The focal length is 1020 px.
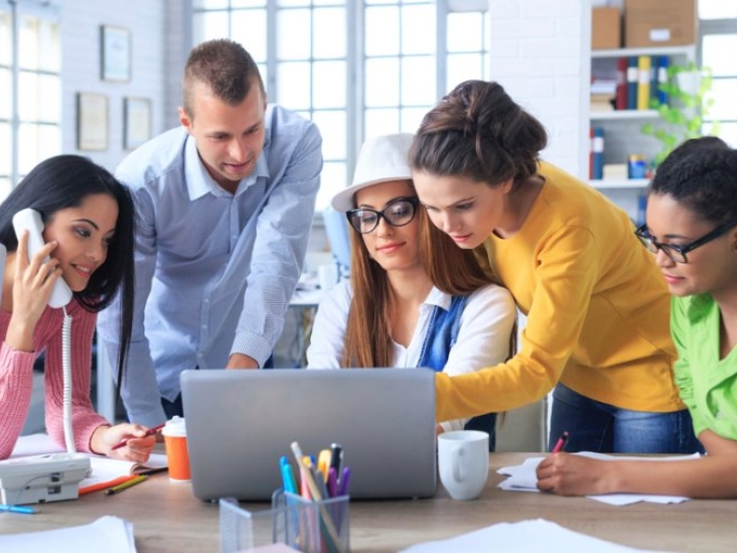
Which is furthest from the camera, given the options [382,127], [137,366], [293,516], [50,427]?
[382,127]

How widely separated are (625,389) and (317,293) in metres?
3.44

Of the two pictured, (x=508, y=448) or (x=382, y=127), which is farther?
(x=382, y=127)

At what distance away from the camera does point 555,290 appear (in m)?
1.73

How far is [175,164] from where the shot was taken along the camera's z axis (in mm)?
2452

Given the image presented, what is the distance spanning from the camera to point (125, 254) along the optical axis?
2.07 metres

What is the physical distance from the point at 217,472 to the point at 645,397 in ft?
3.05

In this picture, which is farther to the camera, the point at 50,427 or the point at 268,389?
the point at 50,427

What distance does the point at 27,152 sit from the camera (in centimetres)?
651

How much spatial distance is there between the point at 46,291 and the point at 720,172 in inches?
46.1

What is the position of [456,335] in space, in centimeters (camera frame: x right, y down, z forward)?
(17, 12, 198)

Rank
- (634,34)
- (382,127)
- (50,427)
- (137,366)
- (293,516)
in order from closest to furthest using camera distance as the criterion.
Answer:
(293,516), (50,427), (137,366), (634,34), (382,127)

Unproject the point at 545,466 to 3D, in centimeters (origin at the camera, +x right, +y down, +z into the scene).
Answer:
(27, 29, 155)

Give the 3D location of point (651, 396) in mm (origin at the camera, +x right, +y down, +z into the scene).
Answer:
(555, 237, 2002)

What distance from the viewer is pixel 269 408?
1.44 meters

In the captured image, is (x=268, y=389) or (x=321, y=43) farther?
(x=321, y=43)

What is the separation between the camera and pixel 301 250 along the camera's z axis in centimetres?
251

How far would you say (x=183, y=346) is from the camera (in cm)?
270

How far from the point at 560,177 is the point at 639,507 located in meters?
0.68

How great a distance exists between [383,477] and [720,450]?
1.86ft

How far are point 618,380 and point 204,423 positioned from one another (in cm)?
93

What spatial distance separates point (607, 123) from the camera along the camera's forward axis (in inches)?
264

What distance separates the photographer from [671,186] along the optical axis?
1615mm
